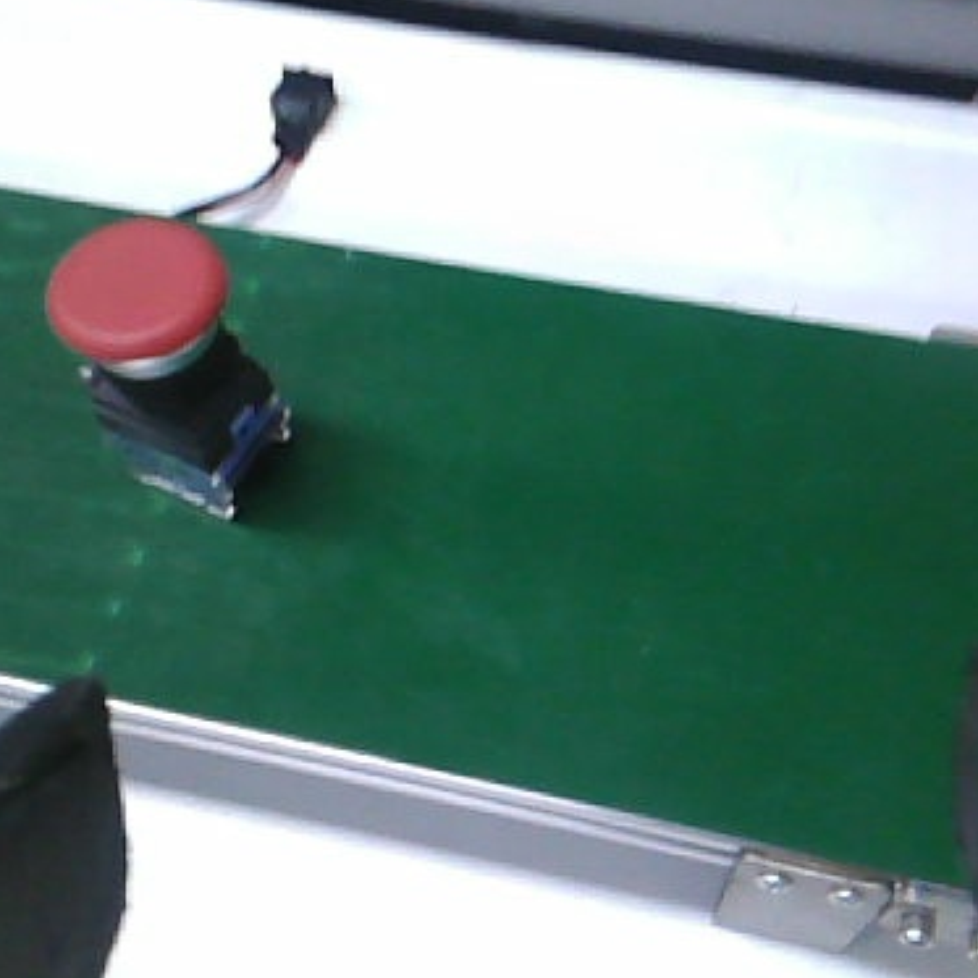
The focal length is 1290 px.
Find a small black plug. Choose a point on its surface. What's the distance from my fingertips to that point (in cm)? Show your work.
Where the fingertips would meet: pixel (557, 764), depth ≈ 11.7 cm
Small black plug: pixel (302, 100), depth ≈ 49.7 cm
Ahead = object depth - fingertip depth = 49.7 - 11.7 = 38.0 cm
Right of the fingertips ≈ -8.8 cm
Down from the fingertips ≈ -15.1 cm
Straight-line distance = sqrt(ahead^2 + right^2 + down^2) = sqrt(38.0^2 + (-8.8)^2 + (-15.1)^2) = 41.8 cm
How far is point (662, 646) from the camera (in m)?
0.308
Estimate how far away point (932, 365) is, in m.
0.351
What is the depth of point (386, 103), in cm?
51.2
